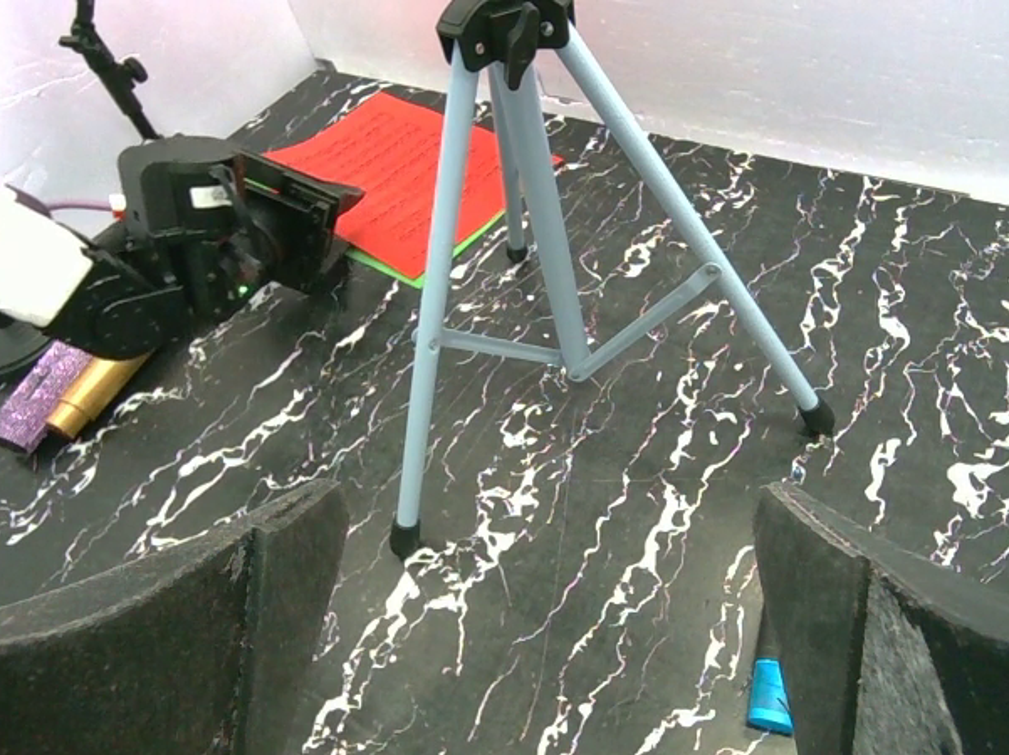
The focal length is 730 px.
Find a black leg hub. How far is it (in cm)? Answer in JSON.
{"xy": [480, 37], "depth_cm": 31.5}
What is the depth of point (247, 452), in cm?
55.8
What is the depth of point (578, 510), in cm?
48.6
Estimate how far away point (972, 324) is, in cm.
53.8
